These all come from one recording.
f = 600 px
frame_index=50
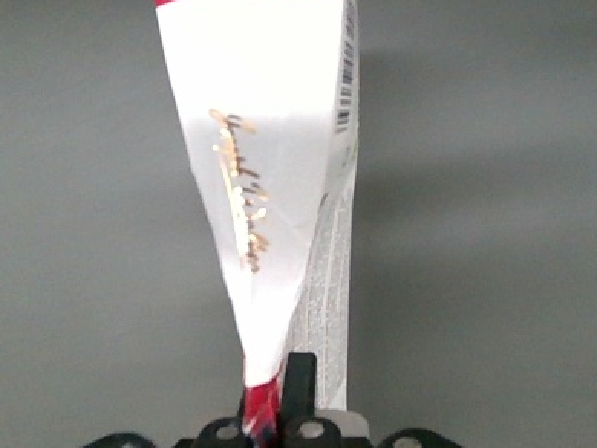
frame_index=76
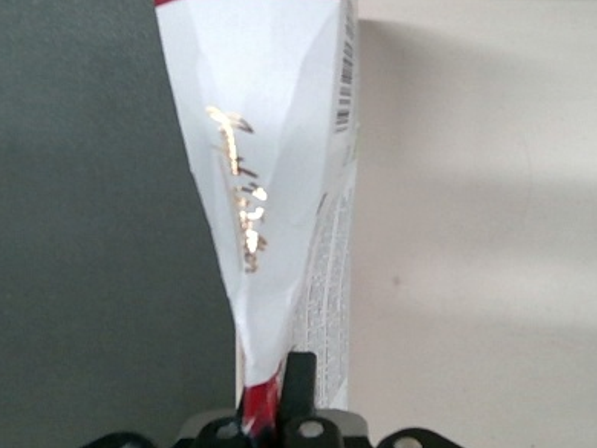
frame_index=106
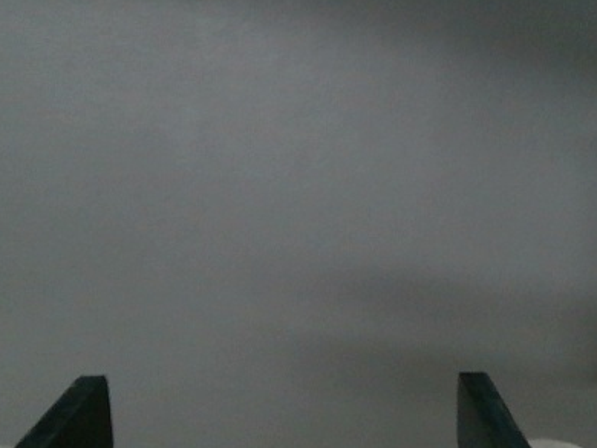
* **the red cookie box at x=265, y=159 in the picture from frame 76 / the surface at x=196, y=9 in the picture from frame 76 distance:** 1.4in
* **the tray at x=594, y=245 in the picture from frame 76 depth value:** 9.9in
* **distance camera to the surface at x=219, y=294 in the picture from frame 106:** 21.3in
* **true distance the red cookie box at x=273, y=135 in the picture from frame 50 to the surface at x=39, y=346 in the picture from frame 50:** 12.0in
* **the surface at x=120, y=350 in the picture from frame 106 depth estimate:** 21.8in
